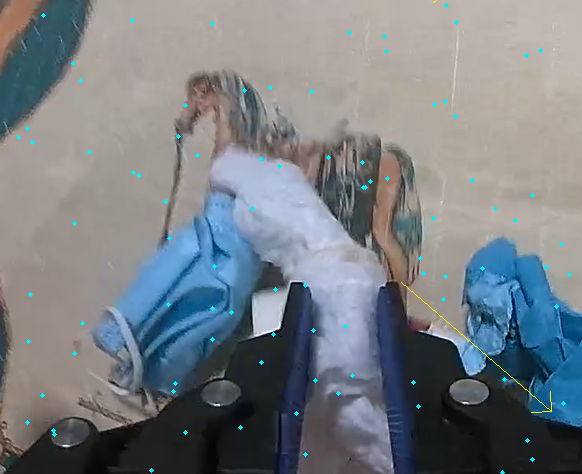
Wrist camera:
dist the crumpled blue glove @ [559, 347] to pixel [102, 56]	0.256 meters
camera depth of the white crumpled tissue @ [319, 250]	0.138 meters
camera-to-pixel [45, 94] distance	0.259 meters
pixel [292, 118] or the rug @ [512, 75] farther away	Pixel [292, 118]
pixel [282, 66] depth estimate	0.207 meters
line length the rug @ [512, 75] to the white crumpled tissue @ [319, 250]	0.105 meters
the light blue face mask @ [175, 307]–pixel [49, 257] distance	0.107 meters
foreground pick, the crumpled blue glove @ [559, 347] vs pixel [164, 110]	The crumpled blue glove @ [559, 347]
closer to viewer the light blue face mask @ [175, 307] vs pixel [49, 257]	The light blue face mask @ [175, 307]
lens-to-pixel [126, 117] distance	0.233 meters
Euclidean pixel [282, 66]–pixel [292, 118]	0.026 meters
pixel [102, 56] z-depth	0.247 meters
